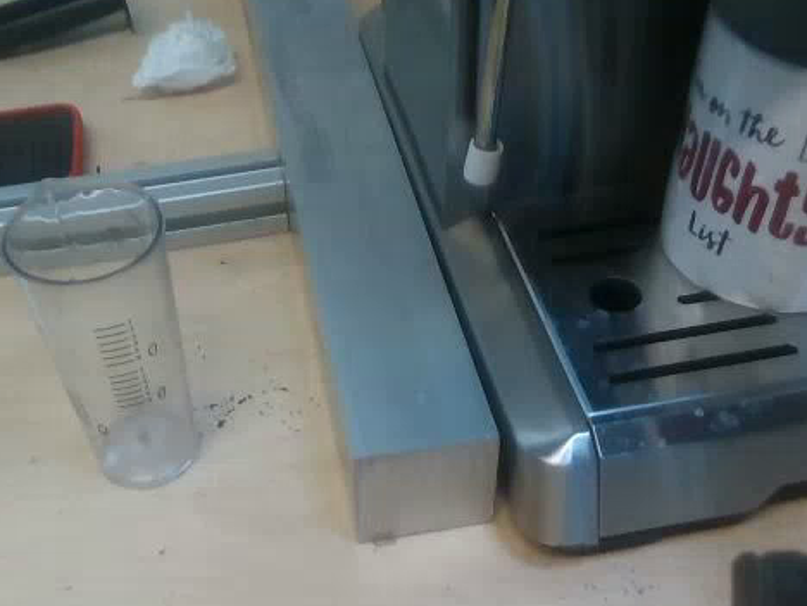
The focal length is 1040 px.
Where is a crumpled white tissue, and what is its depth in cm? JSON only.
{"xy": [183, 52], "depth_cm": 57.3}
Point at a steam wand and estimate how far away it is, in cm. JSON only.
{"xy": [490, 83], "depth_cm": 37.0}
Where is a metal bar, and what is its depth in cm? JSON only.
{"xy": [356, 256], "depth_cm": 41.4}
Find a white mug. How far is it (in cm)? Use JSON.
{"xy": [773, 178], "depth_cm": 32.9}
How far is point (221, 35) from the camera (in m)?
0.58
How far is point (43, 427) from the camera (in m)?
0.42
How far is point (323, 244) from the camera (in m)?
0.42
